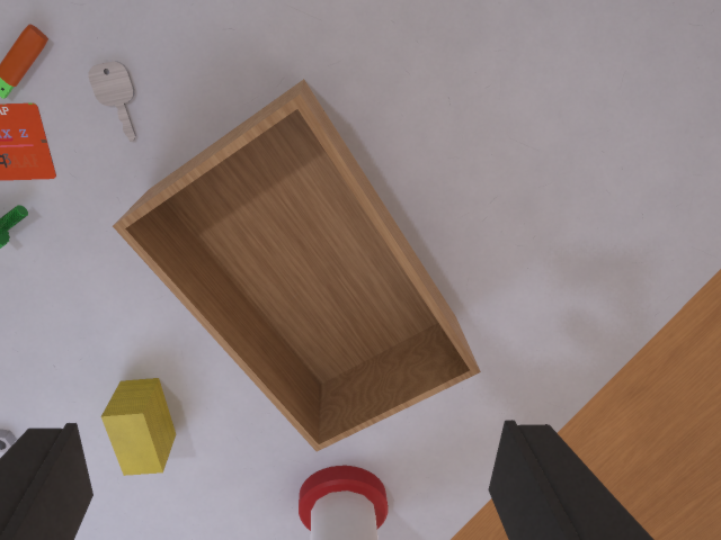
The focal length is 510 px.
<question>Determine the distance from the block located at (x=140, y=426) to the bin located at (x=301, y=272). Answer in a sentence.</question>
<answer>In the real scene, the block located at (x=140, y=426) and the bin located at (x=301, y=272) are separated by 18.7 cm, point to point.</answer>
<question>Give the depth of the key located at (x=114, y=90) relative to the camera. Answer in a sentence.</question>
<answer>The camera's distance to the key located at (x=114, y=90) comes out to 33.4 cm.</answer>
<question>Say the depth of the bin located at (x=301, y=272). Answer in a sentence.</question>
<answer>The bin located at (x=301, y=272) has a depth from the camera of 40.6 cm.</answer>
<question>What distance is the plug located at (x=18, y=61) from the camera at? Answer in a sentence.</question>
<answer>The scene depth at the plug located at (x=18, y=61) is 31.6 cm.</answer>
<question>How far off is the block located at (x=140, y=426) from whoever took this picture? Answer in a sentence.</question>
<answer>The distance between the lens and the block located at (x=140, y=426) is 41.2 cm.</answer>
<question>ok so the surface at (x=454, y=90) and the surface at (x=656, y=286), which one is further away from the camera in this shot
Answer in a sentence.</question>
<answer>Of the surface at (x=454, y=90) and the surface at (x=656, y=286), the camera is farther from the surface at (x=656, y=286).</answer>
